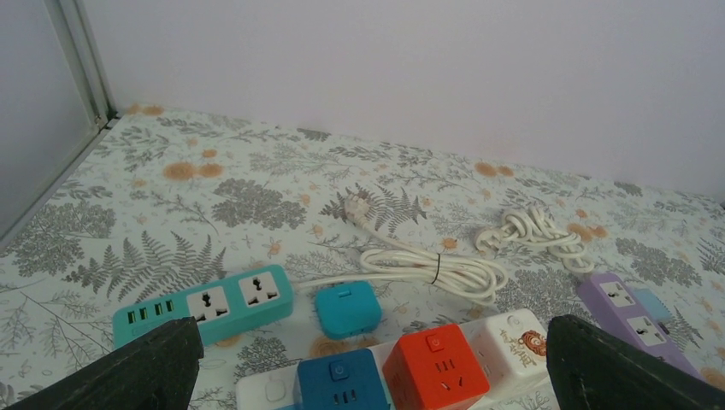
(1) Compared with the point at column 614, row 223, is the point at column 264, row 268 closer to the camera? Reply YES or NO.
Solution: YES
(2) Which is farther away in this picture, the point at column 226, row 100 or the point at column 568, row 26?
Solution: the point at column 226, row 100
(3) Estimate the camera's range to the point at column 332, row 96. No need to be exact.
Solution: approx. 59cm
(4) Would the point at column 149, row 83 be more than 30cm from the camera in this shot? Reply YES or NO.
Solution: YES
